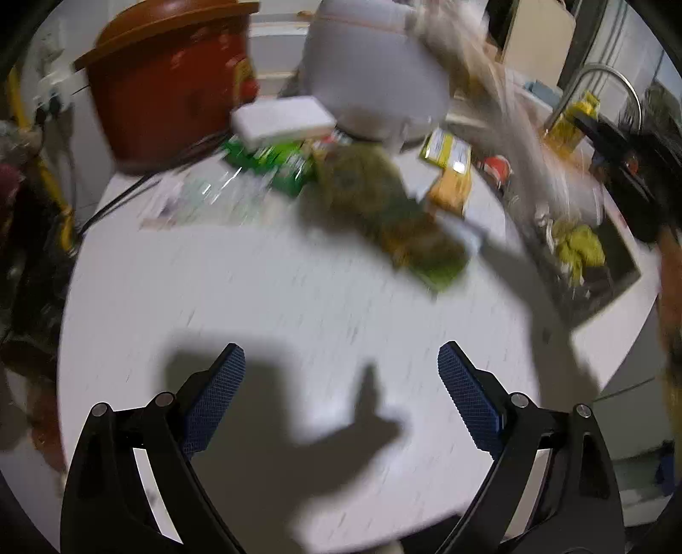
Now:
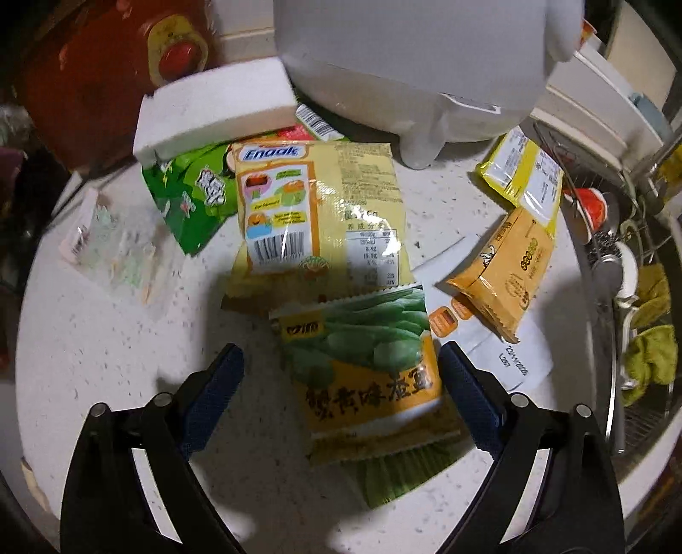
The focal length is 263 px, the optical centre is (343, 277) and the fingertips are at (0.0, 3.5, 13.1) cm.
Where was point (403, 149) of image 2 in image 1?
[384, 147]
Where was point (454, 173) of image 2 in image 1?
[410, 156]
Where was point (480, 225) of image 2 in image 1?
[430, 177]
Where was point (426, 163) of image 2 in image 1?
[396, 153]
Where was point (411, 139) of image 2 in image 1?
[388, 141]
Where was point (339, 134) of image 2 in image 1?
[351, 140]
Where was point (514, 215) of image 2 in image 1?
[446, 170]
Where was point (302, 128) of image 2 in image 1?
[332, 136]
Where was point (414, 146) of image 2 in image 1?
[390, 144]
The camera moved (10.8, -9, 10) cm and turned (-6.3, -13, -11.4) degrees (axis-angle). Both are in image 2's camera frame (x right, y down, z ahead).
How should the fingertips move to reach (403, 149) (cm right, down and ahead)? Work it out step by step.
Match in image 1: (384, 147)
Lens distortion: too large to triangulate
Depth ≈ 15.9 cm
Right of the camera ≈ 4.0 cm
Down from the camera ≈ -8.7 cm
From the fingertips = (right, down, depth) - fingertips = (4.0, -8.7, 15.9) - (0.0, 3.5, 13.1) = (4.0, -12.2, 2.8) cm
Between the fingers? no
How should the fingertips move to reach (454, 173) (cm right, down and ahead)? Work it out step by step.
Match in image 1: (410, 156)
Lens distortion: too large to triangulate
Depth ≈ 16.8 cm
Right of the camera ≈ 8.1 cm
Down from the camera ≈ -7.6 cm
From the fingertips = (right, down, depth) - fingertips = (8.1, -7.6, 16.8) - (0.0, 3.5, 13.1) = (8.1, -11.1, 3.7) cm
Between the fingers? no
